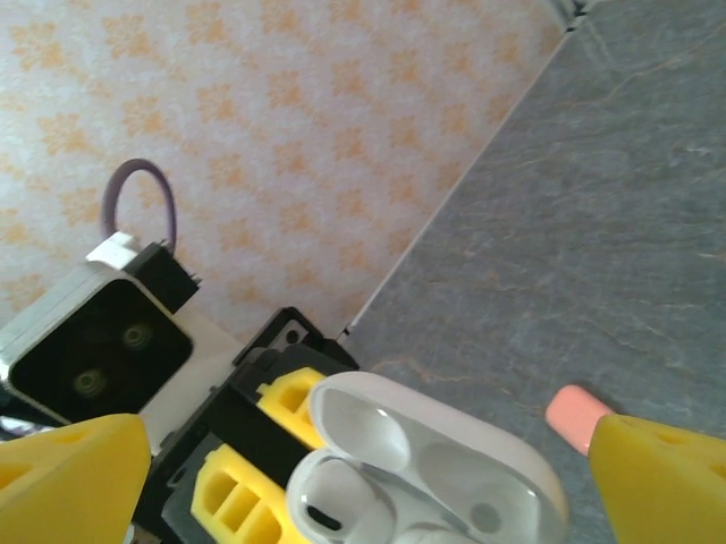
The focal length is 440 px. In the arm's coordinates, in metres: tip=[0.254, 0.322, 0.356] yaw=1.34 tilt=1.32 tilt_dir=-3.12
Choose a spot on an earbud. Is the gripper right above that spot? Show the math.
Earbud: pixel (344, 510)
Where the gripper would land: (394, 445)
Error right in the picture ≈ -0.015 m
Error up in the picture ≈ -0.011 m
Picture right, in the arm's axes = (cos(yaw), sin(yaw)) = (cos(1.34), sin(1.34)) = (0.229, 0.973)
Picture up, in the arm's axes = (-sin(yaw), cos(yaw)) = (-0.973, 0.229)
Move = error right × picture right + error up × picture up = -0.015 × (0.229, 0.973) + (-0.011) × (-0.973, 0.229) = (0.007, -0.017) m
New position = tip + move = (0.254, 0.322) + (0.007, -0.017) = (0.261, 0.305) m
Distance to move = √(0.007² + (-0.017)²) = 0.018 m
Lined up (within 0.02 m)? 0.018 < 0.02, so yes
